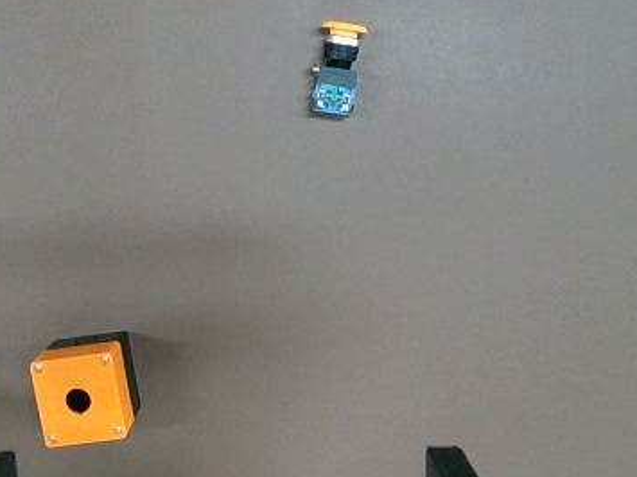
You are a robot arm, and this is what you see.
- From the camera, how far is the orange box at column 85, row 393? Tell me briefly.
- Close to 59.2 cm.
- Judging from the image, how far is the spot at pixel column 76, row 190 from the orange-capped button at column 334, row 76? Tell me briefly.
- That's roughly 25.3 cm.
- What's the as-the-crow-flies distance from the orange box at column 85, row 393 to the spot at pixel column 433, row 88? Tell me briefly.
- I get 40.3 cm.
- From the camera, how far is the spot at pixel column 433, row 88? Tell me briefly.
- 61.3 cm or so.
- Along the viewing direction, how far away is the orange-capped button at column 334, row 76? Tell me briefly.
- I'd estimate 57.9 cm.
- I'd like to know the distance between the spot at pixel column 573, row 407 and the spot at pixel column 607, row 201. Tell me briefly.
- 19.5 cm or so.
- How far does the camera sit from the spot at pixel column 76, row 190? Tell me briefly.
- Depth: 61.4 cm.
